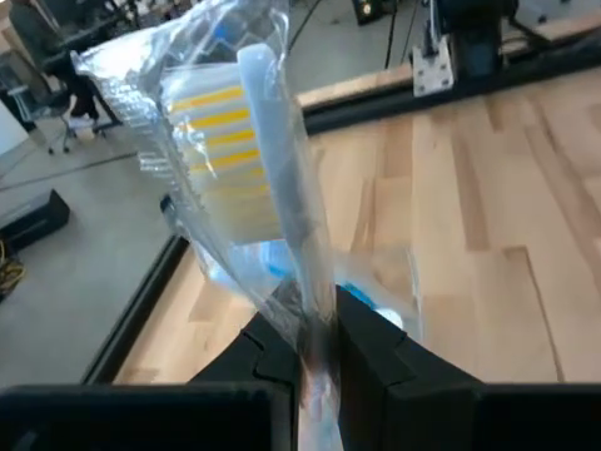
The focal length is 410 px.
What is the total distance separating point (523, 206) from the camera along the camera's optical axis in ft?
1.245

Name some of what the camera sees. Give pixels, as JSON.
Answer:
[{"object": "wrapped toothbrush", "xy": [277, 188]}]

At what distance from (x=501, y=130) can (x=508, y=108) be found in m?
0.054

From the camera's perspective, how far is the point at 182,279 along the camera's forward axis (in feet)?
1.571

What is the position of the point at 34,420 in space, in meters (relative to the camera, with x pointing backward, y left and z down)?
(-0.034, 0.024, 0.017)

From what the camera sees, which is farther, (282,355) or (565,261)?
(565,261)

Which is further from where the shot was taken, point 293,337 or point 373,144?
point 373,144

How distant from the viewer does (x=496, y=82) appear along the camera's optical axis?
0.533m

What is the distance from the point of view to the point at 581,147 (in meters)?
0.414

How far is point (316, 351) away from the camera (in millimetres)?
84

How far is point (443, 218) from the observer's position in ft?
1.321

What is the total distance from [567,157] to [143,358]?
46.4 cm

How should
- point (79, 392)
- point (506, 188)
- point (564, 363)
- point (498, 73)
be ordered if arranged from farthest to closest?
point (498, 73) → point (506, 188) → point (564, 363) → point (79, 392)

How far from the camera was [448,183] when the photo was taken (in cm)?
44.0

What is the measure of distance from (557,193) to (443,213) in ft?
0.318

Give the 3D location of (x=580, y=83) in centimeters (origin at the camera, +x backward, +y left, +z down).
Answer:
(-49.6, -32.8, -16.7)

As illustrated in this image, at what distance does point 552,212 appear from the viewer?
36.2 centimetres

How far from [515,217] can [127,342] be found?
0.396m
